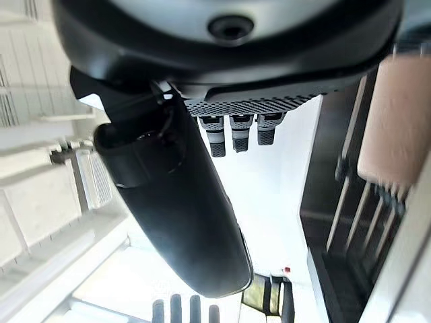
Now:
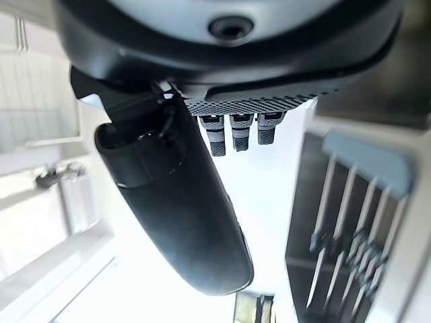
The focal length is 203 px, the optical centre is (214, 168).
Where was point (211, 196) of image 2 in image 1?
on the gripper
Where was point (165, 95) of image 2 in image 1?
on the gripper
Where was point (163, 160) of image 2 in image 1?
on the gripper
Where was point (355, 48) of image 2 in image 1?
on the gripper
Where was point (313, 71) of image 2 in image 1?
on the gripper
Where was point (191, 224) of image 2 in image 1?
on the gripper
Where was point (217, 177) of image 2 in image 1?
on the gripper
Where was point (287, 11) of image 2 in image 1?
on the gripper
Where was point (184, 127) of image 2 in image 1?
on the gripper
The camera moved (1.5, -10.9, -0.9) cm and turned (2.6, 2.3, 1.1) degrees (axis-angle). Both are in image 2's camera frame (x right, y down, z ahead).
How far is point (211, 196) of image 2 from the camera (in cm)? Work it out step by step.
Same point in image 1: it moves with the camera, so can't triangulate
Estimated depth ≈ 6.5 cm
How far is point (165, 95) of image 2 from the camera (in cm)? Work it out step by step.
Same point in image 1: it moves with the camera, so can't triangulate
Estimated depth ≈ 5.6 cm
